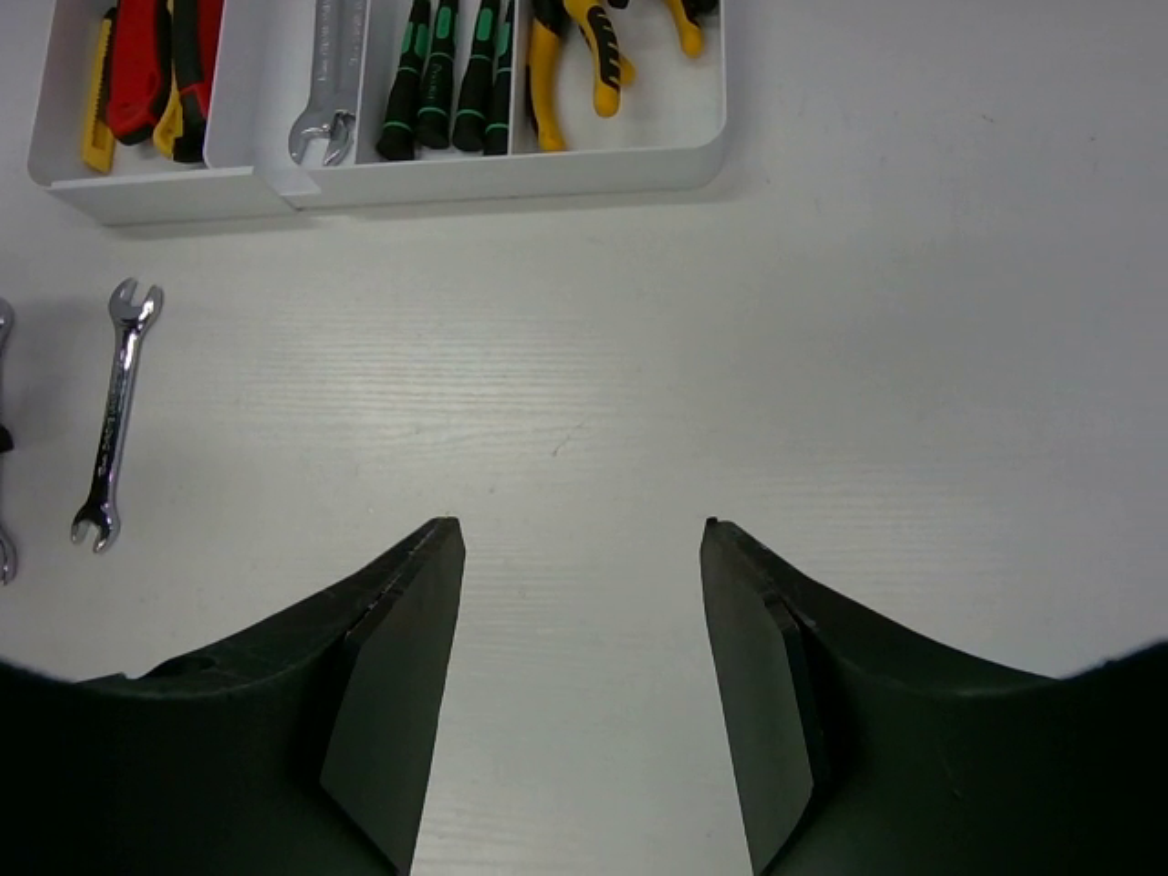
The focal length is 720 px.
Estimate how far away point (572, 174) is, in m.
0.351
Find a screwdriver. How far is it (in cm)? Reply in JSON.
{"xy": [440, 68], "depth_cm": 37.9}
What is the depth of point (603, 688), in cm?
32.3
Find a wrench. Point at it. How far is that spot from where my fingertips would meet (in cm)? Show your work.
Where the fingertips would meet: at (577, 536), depth ≈ 14.9 cm
Wrench: at (132, 318), depth ≈ 39.3 cm
Ahead = object depth - fingertip depth = 39.3 - 14.9 = 24.4 cm
Right of the fingertips ≈ -24.6 cm
Down from the fingertips ≈ -8.5 cm
Total distance = sqrt(ahead^2 + right^2 + down^2) = sqrt(24.4^2 + (-24.6)^2 + (-8.5)^2) = 35.7 cm
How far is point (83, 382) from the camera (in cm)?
39.4
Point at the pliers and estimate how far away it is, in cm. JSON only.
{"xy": [614, 68], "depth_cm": 33.4}
